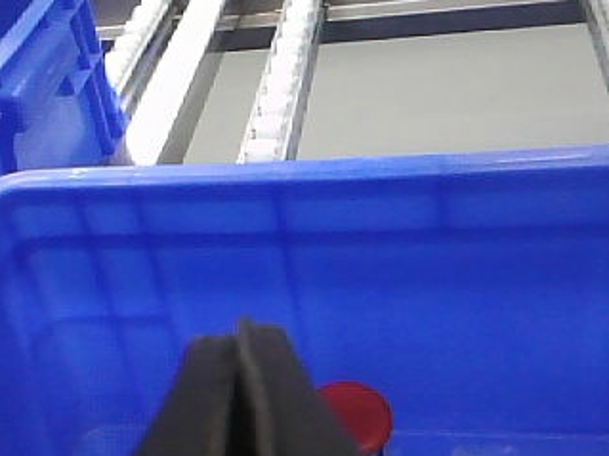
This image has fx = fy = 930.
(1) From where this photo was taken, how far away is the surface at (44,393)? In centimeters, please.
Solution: 45.1 cm
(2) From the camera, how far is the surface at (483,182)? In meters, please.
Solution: 0.373 m
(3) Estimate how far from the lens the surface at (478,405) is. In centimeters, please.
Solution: 45.0 cm
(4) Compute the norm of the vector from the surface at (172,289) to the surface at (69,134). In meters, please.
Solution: 0.238 m
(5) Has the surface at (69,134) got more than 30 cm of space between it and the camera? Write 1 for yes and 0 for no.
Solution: 1
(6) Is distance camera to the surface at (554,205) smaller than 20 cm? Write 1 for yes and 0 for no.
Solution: 0
